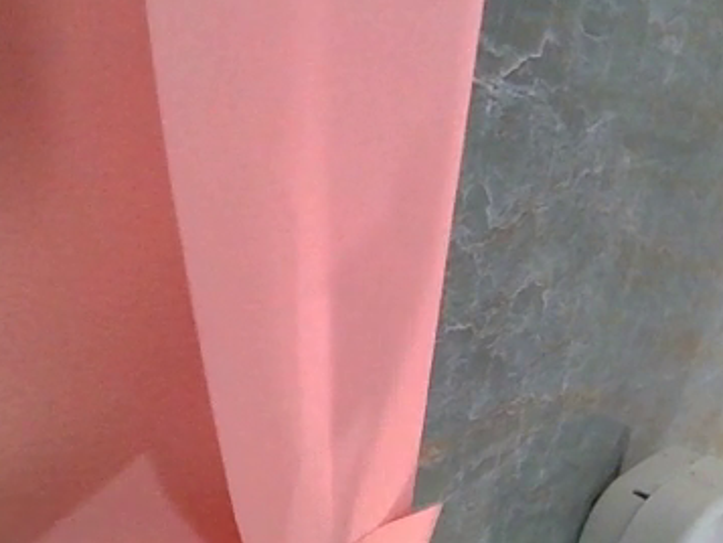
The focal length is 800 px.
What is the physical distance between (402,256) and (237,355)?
1.74 inches

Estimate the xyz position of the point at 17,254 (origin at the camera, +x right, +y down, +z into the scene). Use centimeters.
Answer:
(-3.8, -0.2, 8.7)

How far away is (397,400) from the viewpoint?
163 millimetres

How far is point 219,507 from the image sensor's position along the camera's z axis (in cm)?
12.0

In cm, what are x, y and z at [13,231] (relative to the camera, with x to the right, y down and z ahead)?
(-3.8, -0.4, 8.6)

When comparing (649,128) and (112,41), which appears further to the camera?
(649,128)

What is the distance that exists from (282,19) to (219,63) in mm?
13

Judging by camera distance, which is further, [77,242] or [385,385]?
[385,385]

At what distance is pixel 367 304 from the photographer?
0.145 m

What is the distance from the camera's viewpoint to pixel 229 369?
0.117 meters

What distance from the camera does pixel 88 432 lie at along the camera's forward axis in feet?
0.327

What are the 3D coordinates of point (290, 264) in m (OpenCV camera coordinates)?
(-0.011, -0.001, 0.124)

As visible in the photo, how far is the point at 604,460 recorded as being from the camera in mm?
329

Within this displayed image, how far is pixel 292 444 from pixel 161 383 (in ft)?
0.113

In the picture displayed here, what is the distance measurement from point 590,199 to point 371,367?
0.349 feet

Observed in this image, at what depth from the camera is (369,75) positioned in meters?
0.130

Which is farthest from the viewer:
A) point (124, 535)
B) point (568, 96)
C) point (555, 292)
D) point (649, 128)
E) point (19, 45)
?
point (649, 128)

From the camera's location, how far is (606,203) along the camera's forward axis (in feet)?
0.785

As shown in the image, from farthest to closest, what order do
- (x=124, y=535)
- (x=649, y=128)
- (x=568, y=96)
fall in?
1. (x=649, y=128)
2. (x=568, y=96)
3. (x=124, y=535)

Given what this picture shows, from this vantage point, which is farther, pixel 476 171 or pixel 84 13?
pixel 476 171

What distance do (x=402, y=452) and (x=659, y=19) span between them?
13.9 cm

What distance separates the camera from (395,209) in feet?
0.476

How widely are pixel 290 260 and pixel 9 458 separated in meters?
0.051
